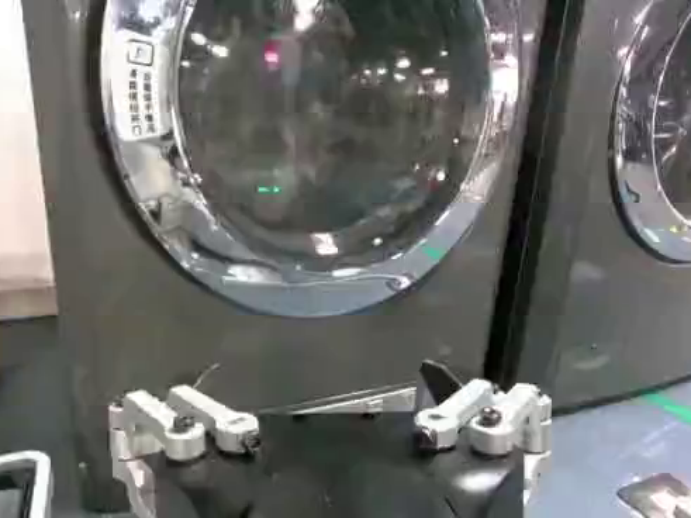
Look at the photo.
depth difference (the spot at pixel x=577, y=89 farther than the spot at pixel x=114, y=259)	9.2 inches
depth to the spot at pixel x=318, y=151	24.3 inches
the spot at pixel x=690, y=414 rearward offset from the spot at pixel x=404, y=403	8.1 inches
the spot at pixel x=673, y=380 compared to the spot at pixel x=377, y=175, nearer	The spot at pixel x=377, y=175
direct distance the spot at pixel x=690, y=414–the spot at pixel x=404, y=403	24.6 inches
